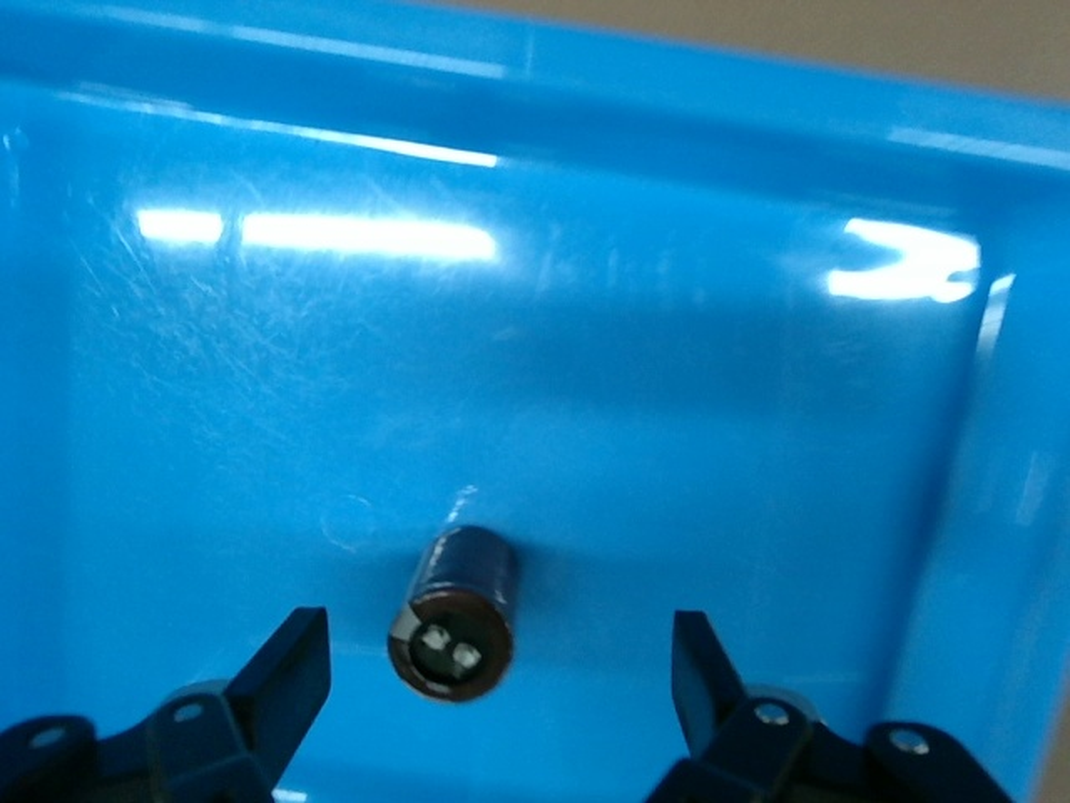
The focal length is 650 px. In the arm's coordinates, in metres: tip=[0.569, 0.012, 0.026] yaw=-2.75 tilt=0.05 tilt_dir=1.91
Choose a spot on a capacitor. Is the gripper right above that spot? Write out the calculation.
Capacitor: at (452, 634)
Going straight down, the gripper lands at: (499, 653)
Gap right in the picture ~ -0.010 m
Gap up in the picture ~ 0.011 m
Picture right, in the arm's axes = (cos(yaw), sin(yaw)) = (cos(-2.75), sin(-2.75)) = (-0.924, -0.382)
Picture up, in the arm's axes = (-sin(yaw), cos(yaw)) = (0.382, -0.924)
Move = gap right * picture right + gap up * picture up = -0.010 * (-0.924, -0.382) + 0.011 * (0.382, -0.924) = (0.013, -0.006) m
Goal = tip + move = (0.569, 0.012) + (0.013, -0.006) = (0.582, 0.006) m
Length of the move = sqrt(0.013**2 + (-0.006)**2) = 0.014 m
Lined up (within 0.02 m)? 0.014 < 0.02, so yes
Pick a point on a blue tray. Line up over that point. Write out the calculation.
Blue tray: at (370, 275)
Going straight down, the gripper lands at: (499, 653)
Gap right in the picture ~ -0.035 m
Gap up in the picture ~ 0.097 m
Picture right, in the arm's axes = (cos(yaw), sin(yaw)) = (cos(-2.75), sin(-2.75)) = (-0.924, -0.382)
Picture up, in the arm's axes = (-sin(yaw), cos(yaw)) = (0.382, -0.924)
Move = gap right * picture right + gap up * picture up = -0.035 * (-0.924, -0.382) + 0.097 * (0.382, -0.924) = (0.069, -0.076) m
Goal = tip + move = (0.569, 0.012) + (0.069, -0.076) = (0.638, -0.064) m
Length of the move = sqrt(0.069**2 + (-0.076)**2) = 0.103 m
Lined up before moving (within 0.02 m)? 0.103 >= 0.02, so no
